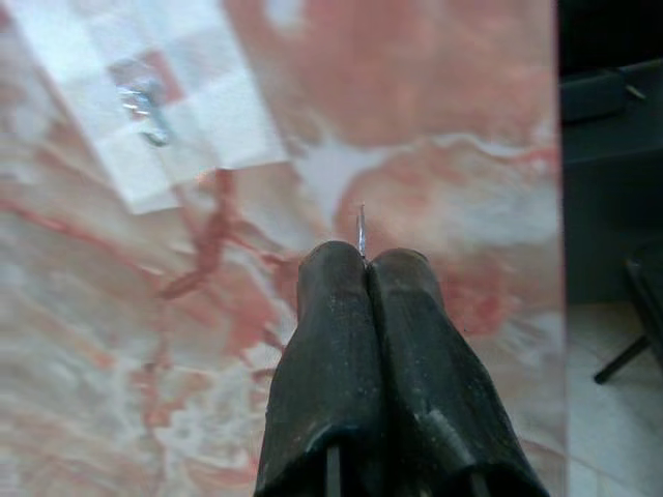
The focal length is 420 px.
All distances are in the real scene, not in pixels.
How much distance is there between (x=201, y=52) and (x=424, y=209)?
0.110 metres

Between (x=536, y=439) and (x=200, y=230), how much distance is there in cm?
21.9

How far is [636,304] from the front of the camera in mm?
706

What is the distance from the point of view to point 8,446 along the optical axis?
0.479 m

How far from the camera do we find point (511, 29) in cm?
13.4

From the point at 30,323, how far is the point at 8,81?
0.641 ft

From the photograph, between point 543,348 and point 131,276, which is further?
point 131,276

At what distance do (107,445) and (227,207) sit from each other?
333mm

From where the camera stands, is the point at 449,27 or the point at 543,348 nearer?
the point at 449,27

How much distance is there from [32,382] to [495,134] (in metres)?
0.426

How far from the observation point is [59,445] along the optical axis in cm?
43.4

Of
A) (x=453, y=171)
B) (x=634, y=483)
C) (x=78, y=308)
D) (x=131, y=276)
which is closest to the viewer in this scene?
(x=453, y=171)

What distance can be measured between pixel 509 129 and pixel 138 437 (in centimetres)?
38.7

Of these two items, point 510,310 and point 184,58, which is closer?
point 184,58

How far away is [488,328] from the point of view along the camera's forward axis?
0.656ft

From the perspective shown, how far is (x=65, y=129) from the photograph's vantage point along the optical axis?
8.02 inches

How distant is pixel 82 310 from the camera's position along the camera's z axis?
0.284m

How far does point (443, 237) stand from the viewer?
180 mm

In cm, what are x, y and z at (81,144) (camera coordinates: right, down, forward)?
(-12.6, -5.2, 20.6)

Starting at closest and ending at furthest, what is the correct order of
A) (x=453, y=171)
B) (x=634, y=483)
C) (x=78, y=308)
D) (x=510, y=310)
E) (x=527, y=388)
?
1. (x=453, y=171)
2. (x=510, y=310)
3. (x=527, y=388)
4. (x=78, y=308)
5. (x=634, y=483)

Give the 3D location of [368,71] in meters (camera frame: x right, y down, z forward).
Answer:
(0.013, -0.065, 0.152)

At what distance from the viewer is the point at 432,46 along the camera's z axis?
0.142m

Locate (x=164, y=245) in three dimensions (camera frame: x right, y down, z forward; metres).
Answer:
(-0.093, -0.001, 0.228)
